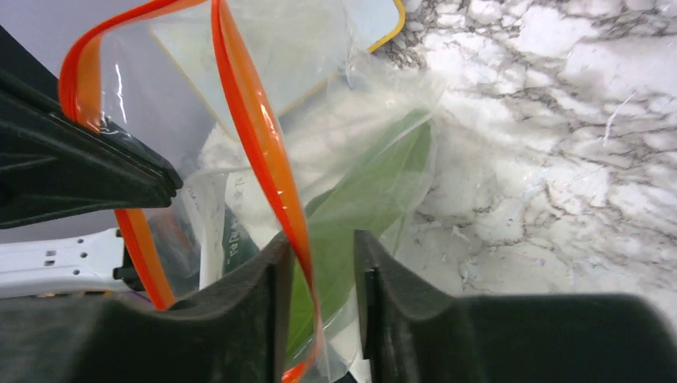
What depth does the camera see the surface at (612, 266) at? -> Somewhere near 229 millimeters.
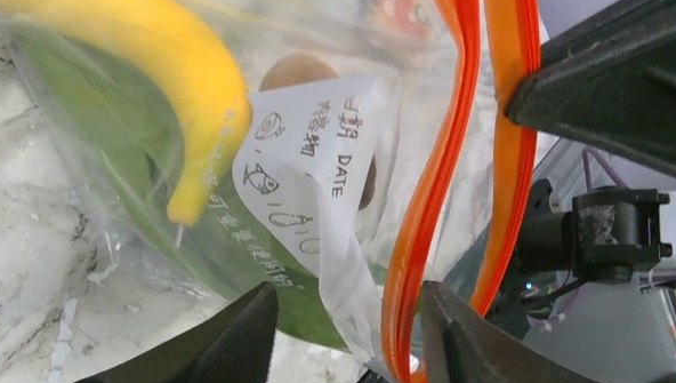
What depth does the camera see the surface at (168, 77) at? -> Somewhere near 213 millimeters.
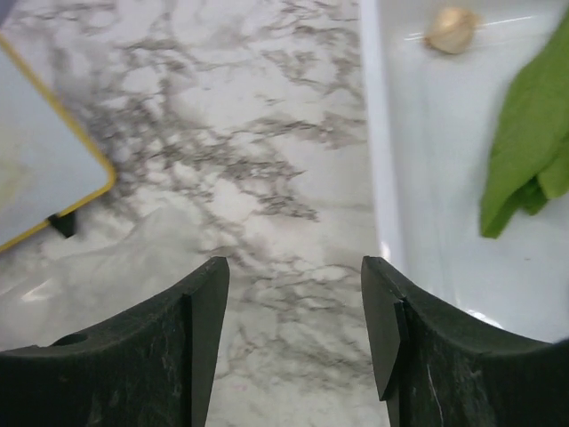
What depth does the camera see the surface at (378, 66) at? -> Somewhere near 263 millimeters.
